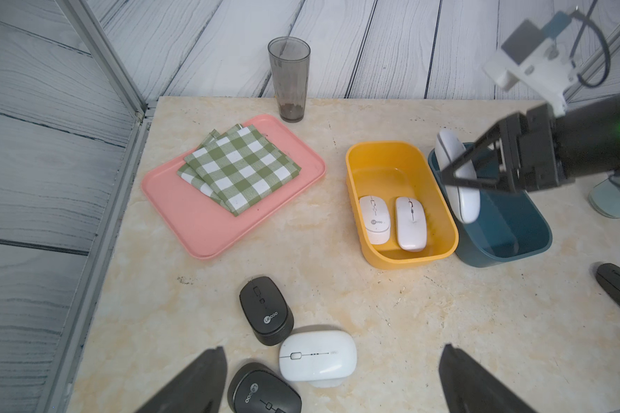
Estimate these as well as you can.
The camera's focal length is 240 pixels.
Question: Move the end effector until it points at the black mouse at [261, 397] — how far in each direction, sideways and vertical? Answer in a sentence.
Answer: Before approaching the black mouse at [261, 397], the arm must first move 3.1 in left and 8.8 in down.

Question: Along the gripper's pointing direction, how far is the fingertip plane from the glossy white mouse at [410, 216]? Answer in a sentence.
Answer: Depth-wise, along the approach, the glossy white mouse at [410, 216] lies in front of the fingers by 12.7 in.

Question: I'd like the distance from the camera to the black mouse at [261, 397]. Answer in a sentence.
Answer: The black mouse at [261, 397] is at a depth of 11.3 in.

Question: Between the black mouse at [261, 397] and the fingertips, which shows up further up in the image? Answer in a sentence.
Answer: In the image, the fingertips appear further up.

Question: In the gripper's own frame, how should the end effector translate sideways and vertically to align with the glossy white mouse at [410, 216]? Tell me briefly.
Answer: You'd move 6.1 in right and 3.9 in down.

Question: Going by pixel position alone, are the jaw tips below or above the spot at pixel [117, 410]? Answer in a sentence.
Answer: The jaw tips appear above the spot at pixel [117, 410] in the 2D image.

